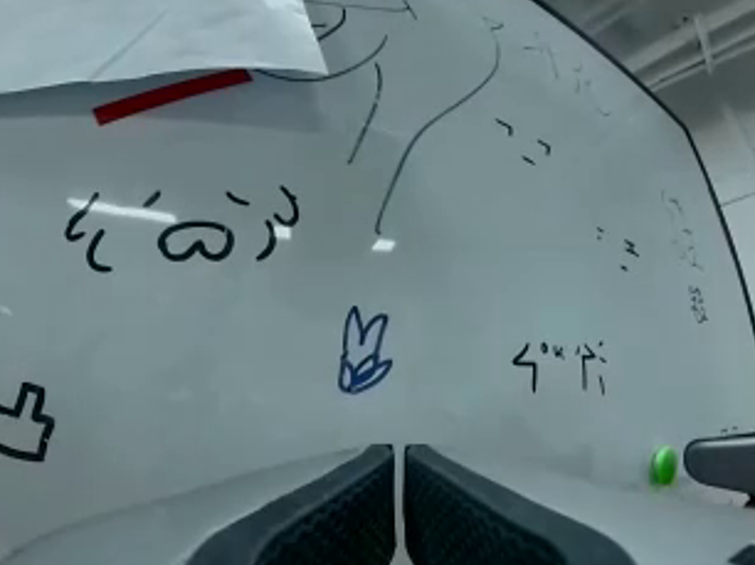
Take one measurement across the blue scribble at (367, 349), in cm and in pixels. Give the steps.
Real span ≈ 3.0 cm
Endpoints: (362, 390), (371, 322)
Apparent span = sqrt((371 - 362)^2 + (390 - 322)^2) = 69 px
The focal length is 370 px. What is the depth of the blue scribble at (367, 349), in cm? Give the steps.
Depth = focal length * real span / apparent span = 370 * 3.0 / 69 = 16.1 cm
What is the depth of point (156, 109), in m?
0.15
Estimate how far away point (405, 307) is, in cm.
17.4
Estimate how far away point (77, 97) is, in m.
0.13
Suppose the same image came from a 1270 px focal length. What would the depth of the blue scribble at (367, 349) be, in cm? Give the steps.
Depth = focal length * real span / apparent span = 1270 * 3.0 / 69 = 55.2 cm
